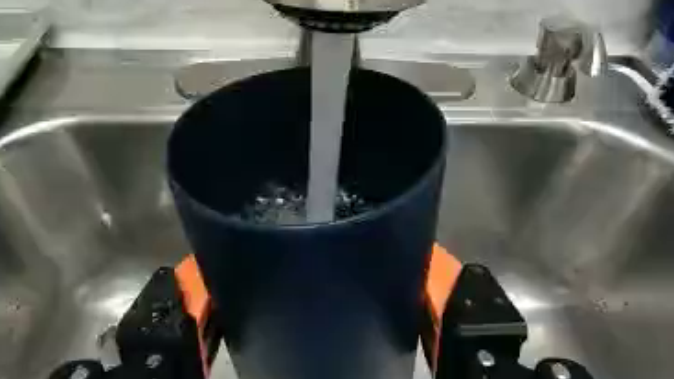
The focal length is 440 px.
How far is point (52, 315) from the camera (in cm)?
38.4
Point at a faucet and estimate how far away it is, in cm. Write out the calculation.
Pixel: (559, 48)
Edge pixels: (542, 102), (583, 25)
Span in pixels = √((583 - 542)² + (102 - 25)²) = 87 px
Actual span ≈ 6.8 cm
Depth = focal length × actual span / span in pixels = 440 × 6.8 / 87 = 34.4 cm
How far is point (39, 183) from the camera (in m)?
0.35
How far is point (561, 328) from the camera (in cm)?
42.4
